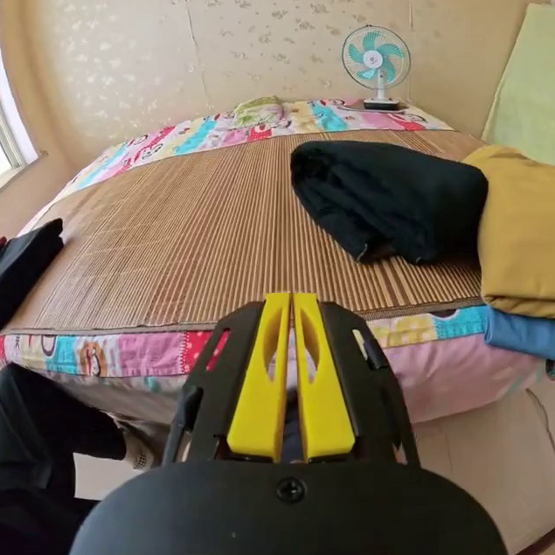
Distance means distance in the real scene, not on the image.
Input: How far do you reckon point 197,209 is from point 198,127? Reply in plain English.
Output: Just about 124.1 cm.
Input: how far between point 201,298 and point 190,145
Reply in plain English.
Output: About 114.8 cm, straight-line.
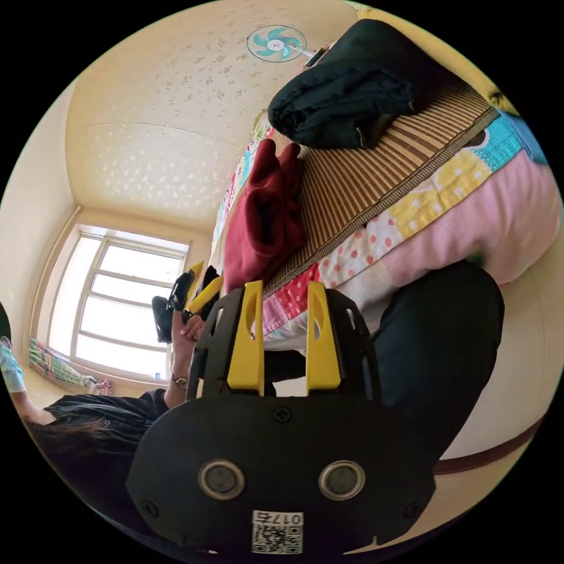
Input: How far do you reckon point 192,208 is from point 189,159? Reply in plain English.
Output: Just about 82.2 cm.
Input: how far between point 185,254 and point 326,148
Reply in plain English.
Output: About 283.9 cm, straight-line.
